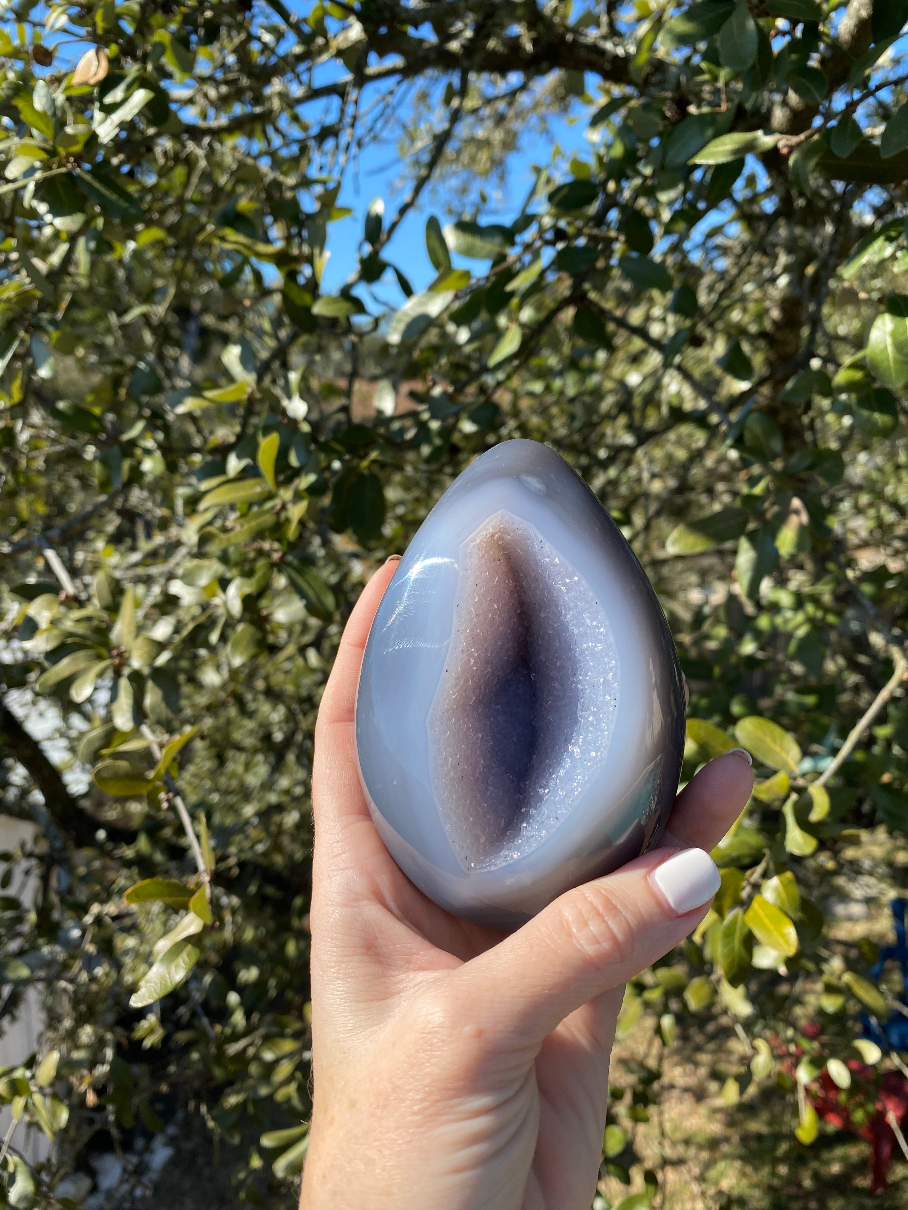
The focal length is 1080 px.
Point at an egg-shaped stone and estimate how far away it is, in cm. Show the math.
Pixel: (519, 695)
Endpoints: (509, 923), (527, 440)
Size in the image = sqrt((527 - 509)^2 + (923 - 440)^2) = 483 px
Physical size: about 11.3 cm
Depth = focal length * physical size / size in the image = 1080 * 11.3 / 483 = 25.3 cm
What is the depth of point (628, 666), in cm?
24.3
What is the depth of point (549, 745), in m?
0.251
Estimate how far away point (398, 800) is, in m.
0.256
